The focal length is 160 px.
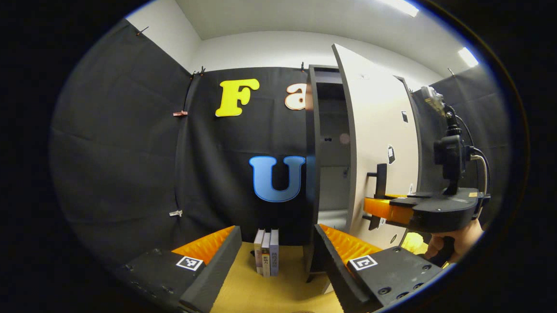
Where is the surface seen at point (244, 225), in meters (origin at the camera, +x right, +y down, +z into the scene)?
(-0.203, 0.475, 0.823)

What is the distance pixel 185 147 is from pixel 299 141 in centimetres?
69.6

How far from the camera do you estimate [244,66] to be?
97.5 cm

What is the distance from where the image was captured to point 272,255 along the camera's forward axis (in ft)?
1.523

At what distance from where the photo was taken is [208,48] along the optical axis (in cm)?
99.3

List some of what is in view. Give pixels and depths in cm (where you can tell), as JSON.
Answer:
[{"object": "table", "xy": [267, 292]}, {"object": "cabinet door", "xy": [378, 138]}, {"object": "cabinet side panel", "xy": [312, 172], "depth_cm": 43.6}]

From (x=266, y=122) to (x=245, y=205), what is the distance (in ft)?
1.852

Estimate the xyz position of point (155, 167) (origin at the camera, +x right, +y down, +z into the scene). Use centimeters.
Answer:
(-64.9, 7.0, 61.7)

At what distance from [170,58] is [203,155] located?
793 millimetres

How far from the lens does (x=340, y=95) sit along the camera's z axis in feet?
1.895

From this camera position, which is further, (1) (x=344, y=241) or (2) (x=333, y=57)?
(2) (x=333, y=57)

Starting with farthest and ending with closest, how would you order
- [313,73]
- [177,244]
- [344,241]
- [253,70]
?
[253,70], [177,244], [313,73], [344,241]

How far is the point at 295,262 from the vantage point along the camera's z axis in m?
0.599

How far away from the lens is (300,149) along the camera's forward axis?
84.9 cm

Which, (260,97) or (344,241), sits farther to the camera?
(260,97)

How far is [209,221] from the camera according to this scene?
82.8 cm

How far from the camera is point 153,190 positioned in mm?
581

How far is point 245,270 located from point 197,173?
676 millimetres
